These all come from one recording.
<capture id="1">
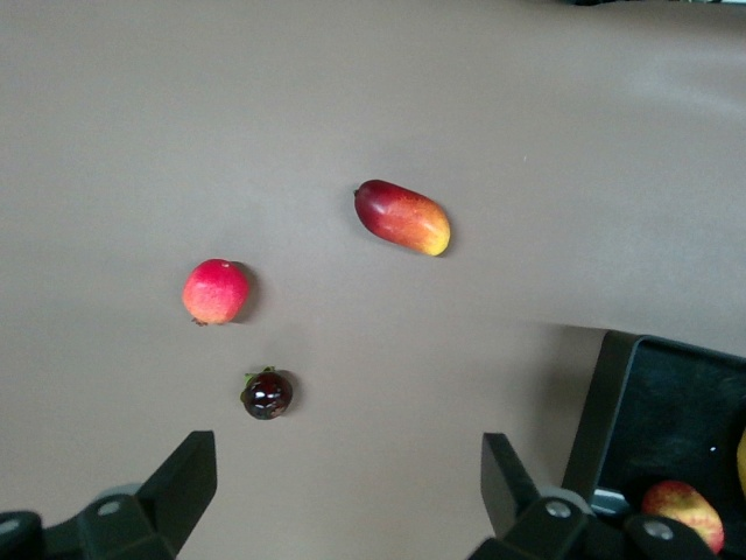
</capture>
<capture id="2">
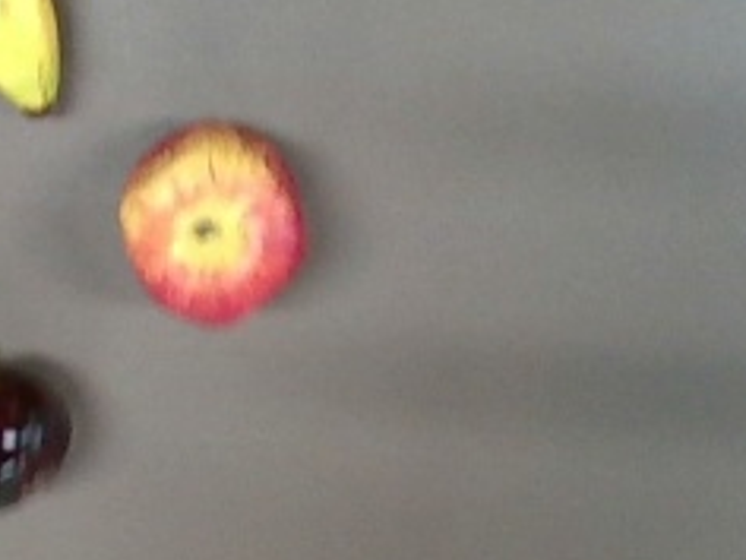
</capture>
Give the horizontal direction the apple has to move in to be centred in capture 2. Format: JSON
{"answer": "right"}
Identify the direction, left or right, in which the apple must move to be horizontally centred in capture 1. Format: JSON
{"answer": "left"}
